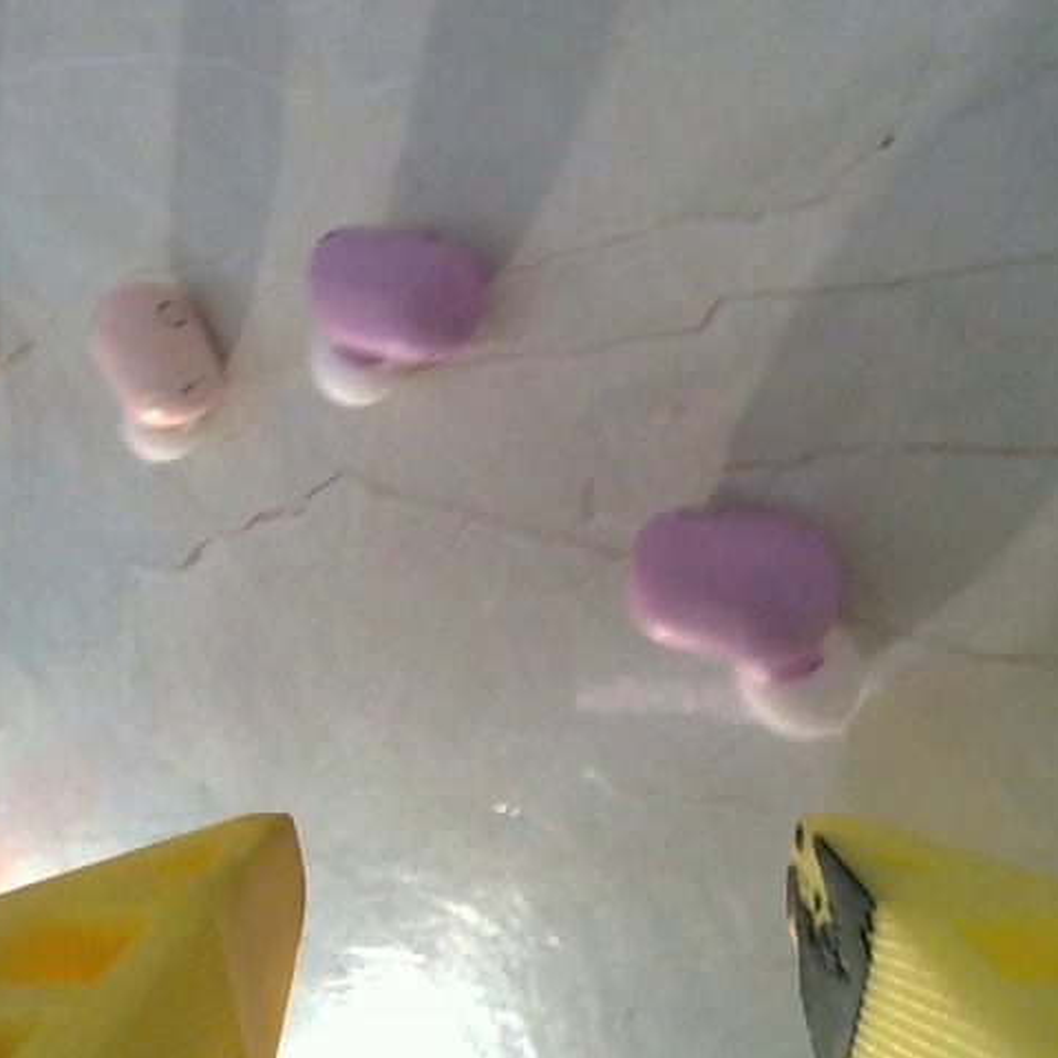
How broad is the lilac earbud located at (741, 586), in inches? 0.8 in
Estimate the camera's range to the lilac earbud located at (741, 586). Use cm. 8.3 cm
